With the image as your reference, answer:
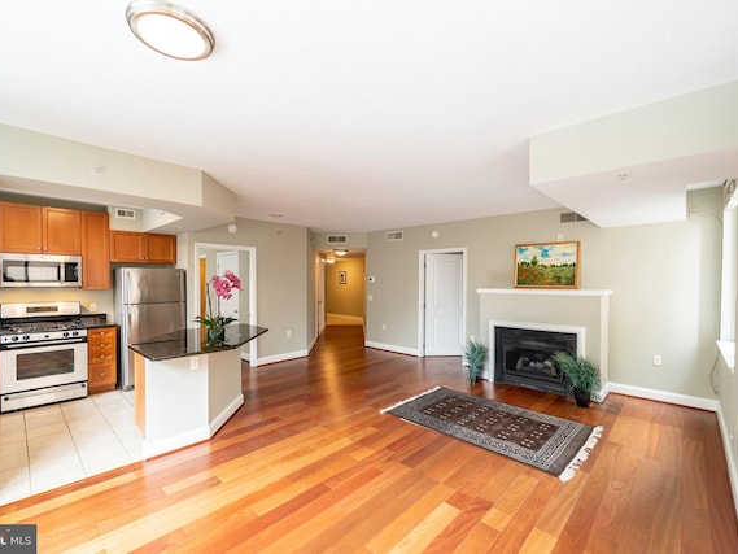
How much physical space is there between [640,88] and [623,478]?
2655 mm

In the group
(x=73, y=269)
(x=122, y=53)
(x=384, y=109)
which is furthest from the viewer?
(x=73, y=269)

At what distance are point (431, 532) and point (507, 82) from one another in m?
2.56

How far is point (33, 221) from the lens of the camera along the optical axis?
3.89 metres

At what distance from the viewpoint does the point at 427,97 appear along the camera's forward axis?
1.92 meters

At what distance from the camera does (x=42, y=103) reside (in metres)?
1.92

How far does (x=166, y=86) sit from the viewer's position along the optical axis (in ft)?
5.79

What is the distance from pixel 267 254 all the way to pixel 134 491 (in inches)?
154

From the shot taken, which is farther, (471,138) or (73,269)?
(73,269)

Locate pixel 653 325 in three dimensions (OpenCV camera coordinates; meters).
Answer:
(3.41, 0.58, 4.15)

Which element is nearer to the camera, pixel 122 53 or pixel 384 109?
pixel 122 53

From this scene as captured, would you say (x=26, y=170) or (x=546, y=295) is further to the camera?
(x=546, y=295)

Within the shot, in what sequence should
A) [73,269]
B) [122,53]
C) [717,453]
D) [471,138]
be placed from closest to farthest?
[122,53], [471,138], [717,453], [73,269]

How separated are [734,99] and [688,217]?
270 centimetres

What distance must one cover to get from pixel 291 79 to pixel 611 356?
4898 mm

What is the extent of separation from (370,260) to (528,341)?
3542 mm

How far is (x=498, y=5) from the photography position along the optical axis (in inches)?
49.7

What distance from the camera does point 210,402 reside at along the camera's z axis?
3127mm

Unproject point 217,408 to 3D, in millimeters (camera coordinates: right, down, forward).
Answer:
(-1480, 1274, 3263)

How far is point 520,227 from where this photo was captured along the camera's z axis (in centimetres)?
520

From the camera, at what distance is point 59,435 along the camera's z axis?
312 cm

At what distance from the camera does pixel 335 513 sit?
7.07 ft

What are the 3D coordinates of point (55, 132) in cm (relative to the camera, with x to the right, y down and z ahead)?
(-219, -100, 231)
